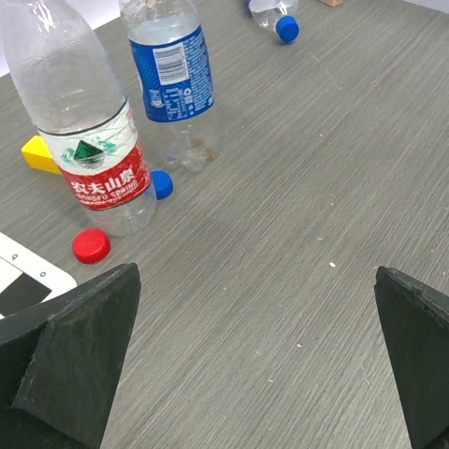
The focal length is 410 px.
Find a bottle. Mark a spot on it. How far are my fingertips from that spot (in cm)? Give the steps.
Where the fingertips would meet: pixel (255, 275), depth: about 14.9 cm
Bottle: pixel (69, 88), depth: about 25.5 cm
Forward = object depth - fingertip depth = 25.5 - 14.9 = 10.6 cm
Right of the fingertips: about -12.0 cm
Down from the fingertips: about -10.5 cm
Total distance = sqrt(forward^2 + right^2 + down^2) = sqrt(10.6^2 + (-12.0)^2 + (-10.5)^2) = 19.1 cm
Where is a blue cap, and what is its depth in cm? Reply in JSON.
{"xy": [287, 27], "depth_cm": 56.1}
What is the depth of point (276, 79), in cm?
53.1
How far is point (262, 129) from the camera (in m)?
0.468
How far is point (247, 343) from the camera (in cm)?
31.4
